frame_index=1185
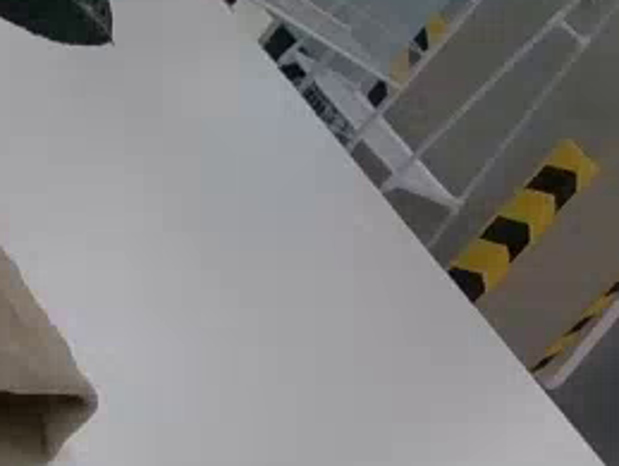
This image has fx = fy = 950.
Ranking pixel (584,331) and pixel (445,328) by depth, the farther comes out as pixel (584,331).
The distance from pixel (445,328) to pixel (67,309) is 29.1 cm.
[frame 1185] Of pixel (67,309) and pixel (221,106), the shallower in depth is pixel (67,309).
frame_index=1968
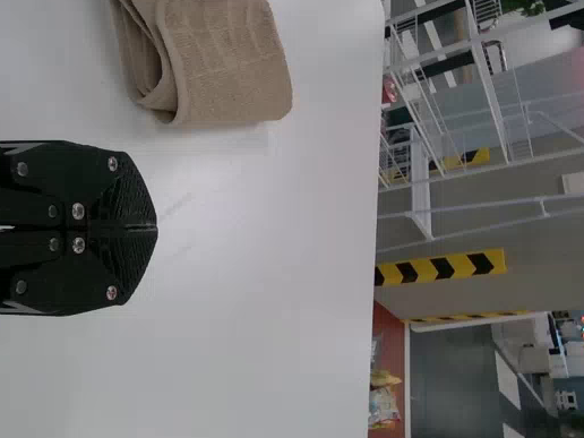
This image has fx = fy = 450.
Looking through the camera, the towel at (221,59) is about 36.5 cm away.
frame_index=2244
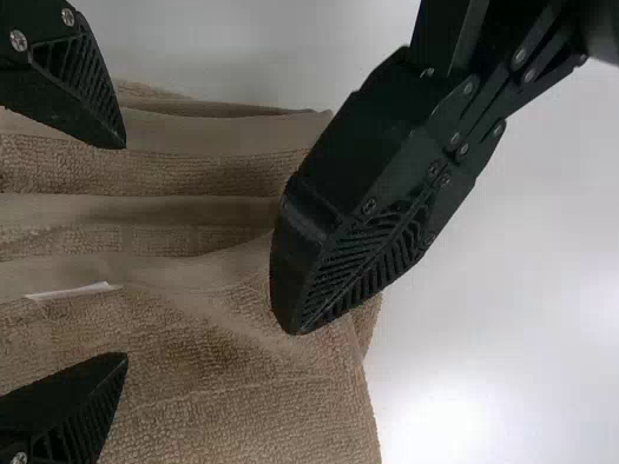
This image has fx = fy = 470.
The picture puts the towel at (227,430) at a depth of 22.0 cm.
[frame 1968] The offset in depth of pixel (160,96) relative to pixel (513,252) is -176.6 cm.
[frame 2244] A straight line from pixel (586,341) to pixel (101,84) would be 38.4 cm long.
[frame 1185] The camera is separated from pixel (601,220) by 264.2 cm.
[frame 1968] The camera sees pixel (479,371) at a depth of 493.8 cm.
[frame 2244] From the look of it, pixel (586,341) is 36.7 cm from the camera.
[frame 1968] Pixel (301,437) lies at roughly 42.0 cm from the camera.
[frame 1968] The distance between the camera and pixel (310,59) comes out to 59.6 cm.
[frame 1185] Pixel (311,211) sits 61.4 cm from the camera.
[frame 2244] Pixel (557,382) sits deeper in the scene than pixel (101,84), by 20.4 cm.
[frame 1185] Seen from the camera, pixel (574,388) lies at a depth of 361.7 cm.
